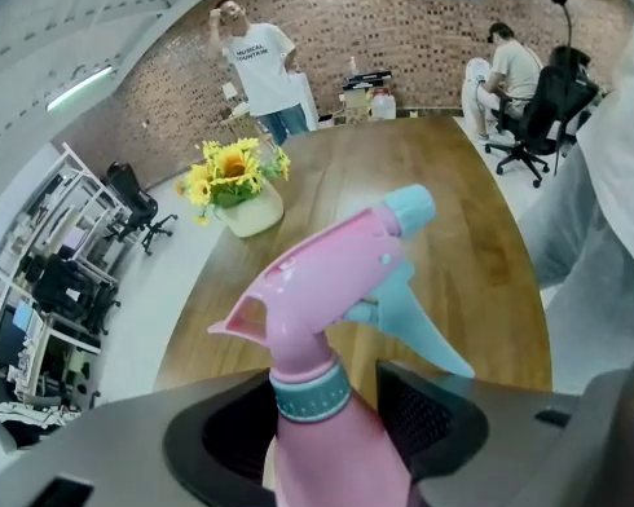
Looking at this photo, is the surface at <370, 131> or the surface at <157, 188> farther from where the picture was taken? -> The surface at <157, 188>.
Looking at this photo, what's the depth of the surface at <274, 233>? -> About 38.5 centimetres.
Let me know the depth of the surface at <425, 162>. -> About 38.2 centimetres.
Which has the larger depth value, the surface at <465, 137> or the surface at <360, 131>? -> The surface at <360, 131>.
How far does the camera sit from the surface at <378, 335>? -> About 21.7 centimetres.
